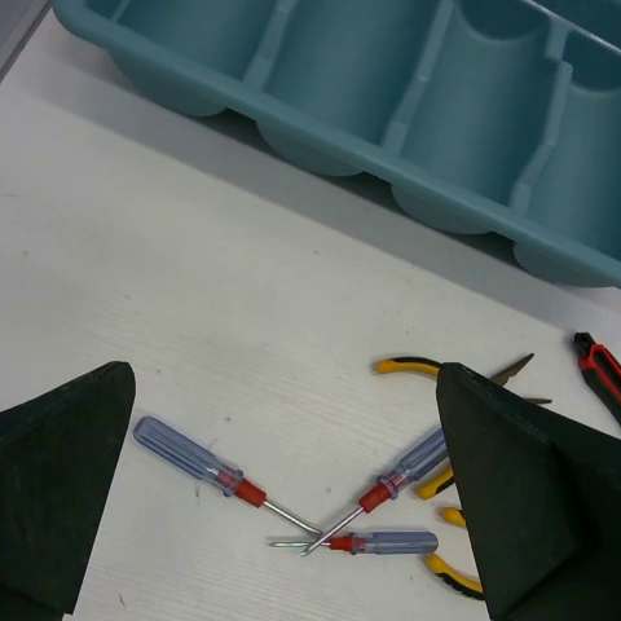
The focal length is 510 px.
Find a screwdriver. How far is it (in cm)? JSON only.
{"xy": [152, 432], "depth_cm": 34.5}
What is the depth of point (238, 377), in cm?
37.9
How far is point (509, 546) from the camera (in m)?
0.099
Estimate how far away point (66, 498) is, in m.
0.109
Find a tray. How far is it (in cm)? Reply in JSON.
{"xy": [542, 123], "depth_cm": 42.3}
